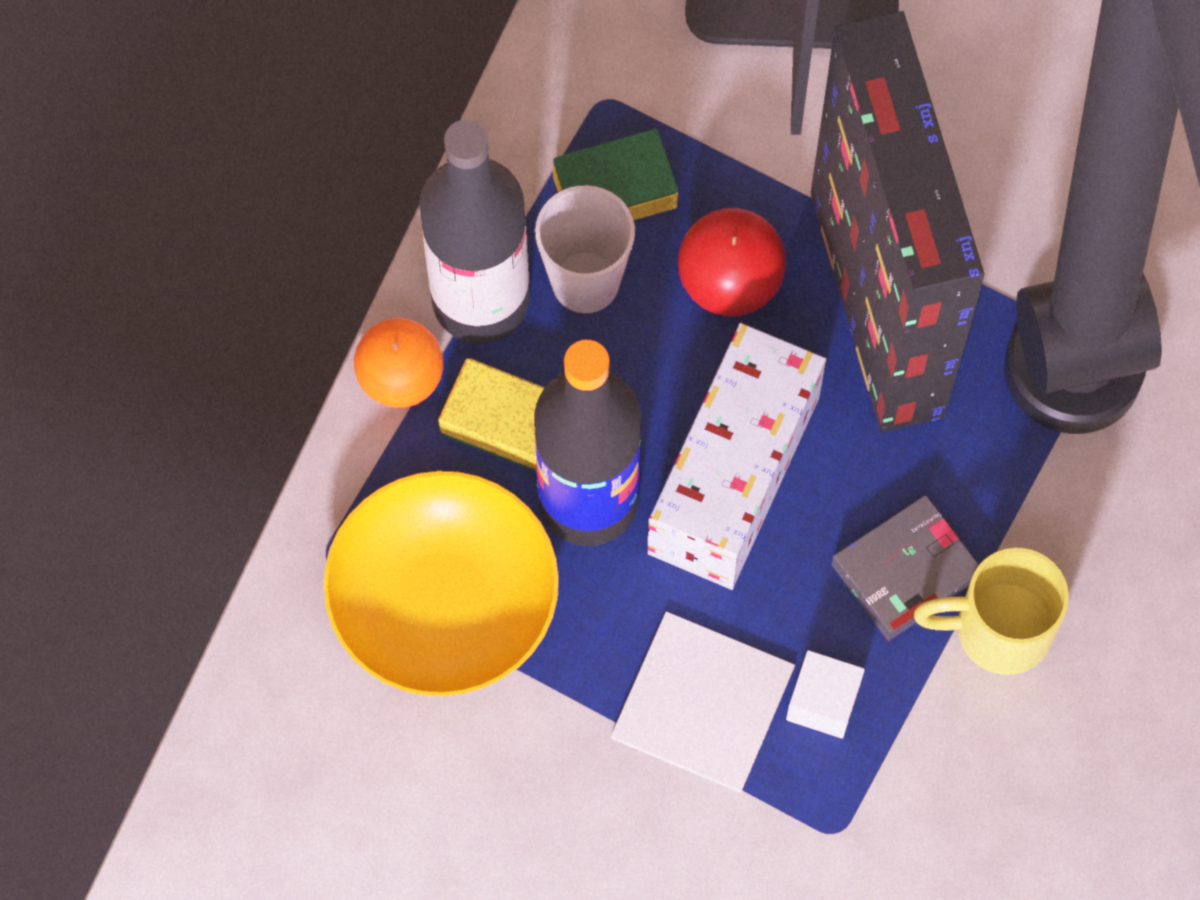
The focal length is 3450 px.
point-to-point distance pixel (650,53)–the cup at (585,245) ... 0.6 feet
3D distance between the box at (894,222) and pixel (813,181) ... 1.0 feet
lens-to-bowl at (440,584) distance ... 8.5 feet
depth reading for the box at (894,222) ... 7.8 feet
